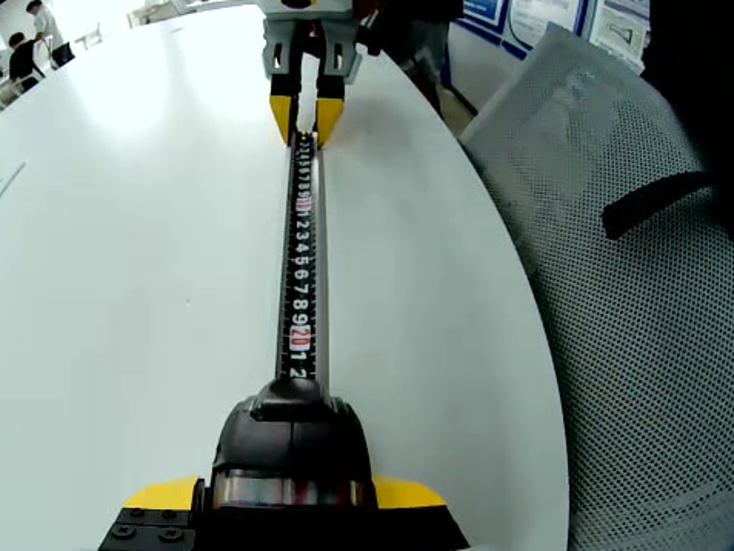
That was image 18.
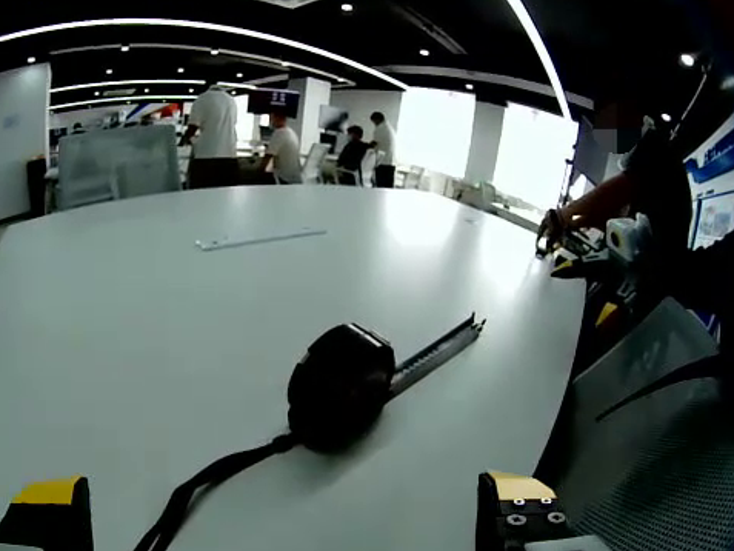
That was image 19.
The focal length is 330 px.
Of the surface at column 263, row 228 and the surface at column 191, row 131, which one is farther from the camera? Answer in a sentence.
The surface at column 191, row 131 lies farther out.

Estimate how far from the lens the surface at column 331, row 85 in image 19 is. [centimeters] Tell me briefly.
About 634.5 centimeters.

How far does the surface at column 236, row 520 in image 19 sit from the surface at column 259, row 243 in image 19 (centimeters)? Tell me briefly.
Somewhere around 51.9 centimeters.

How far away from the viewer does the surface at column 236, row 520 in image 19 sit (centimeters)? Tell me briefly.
About 14.9 centimeters.

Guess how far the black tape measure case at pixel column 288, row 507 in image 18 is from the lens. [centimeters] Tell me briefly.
Looks like 5.8 centimeters.

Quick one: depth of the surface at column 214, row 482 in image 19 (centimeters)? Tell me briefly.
Roughly 17.0 centimeters from the viewpoint.

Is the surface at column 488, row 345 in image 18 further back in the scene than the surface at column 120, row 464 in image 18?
Yes

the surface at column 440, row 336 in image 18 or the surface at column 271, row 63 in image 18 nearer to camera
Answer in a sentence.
Pretty sure it's the surface at column 440, row 336 in image 18.

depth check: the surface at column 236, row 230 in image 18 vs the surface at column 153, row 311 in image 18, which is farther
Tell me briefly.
The surface at column 236, row 230 in image 18, I'd say.

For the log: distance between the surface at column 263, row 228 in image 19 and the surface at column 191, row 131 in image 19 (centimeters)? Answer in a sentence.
It's about 261.4 centimeters.

